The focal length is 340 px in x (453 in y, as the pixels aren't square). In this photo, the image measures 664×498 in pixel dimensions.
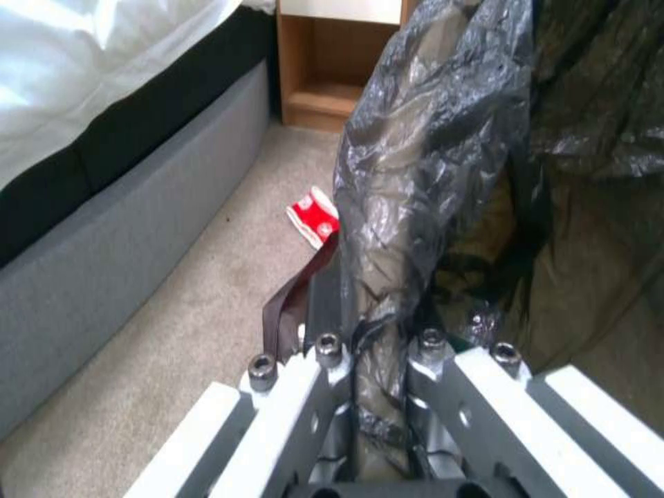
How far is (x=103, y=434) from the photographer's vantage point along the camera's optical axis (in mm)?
496

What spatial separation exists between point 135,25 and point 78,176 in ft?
0.626

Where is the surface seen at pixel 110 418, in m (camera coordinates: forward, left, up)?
(0.512, 0.339, -0.192)

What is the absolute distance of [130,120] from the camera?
573 mm

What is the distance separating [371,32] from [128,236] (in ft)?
3.042

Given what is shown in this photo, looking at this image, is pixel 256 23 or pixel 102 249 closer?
pixel 102 249

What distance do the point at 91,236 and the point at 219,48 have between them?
1.374 ft

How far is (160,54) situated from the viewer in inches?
21.91

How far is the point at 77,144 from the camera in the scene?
19.45 inches

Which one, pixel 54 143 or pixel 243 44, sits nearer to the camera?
pixel 54 143

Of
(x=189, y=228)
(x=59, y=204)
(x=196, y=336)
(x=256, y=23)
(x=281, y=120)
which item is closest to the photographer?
(x=59, y=204)

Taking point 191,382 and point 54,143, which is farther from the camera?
point 191,382

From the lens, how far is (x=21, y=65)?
0.364 m

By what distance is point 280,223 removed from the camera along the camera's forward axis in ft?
2.777

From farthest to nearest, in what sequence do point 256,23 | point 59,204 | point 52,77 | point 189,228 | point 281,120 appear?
1. point 281,120
2. point 256,23
3. point 189,228
4. point 59,204
5. point 52,77

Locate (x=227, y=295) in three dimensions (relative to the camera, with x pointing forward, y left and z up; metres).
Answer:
(0.687, 0.210, -0.067)

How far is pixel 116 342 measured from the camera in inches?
23.81

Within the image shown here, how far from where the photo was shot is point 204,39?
27.47 inches

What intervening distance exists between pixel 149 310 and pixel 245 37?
1.803 ft

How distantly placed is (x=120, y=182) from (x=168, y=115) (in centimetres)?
14.1

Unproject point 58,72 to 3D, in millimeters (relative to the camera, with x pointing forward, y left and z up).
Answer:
(404, 331, 163)

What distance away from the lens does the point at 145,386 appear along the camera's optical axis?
0.550 metres

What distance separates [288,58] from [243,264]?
1.935 ft
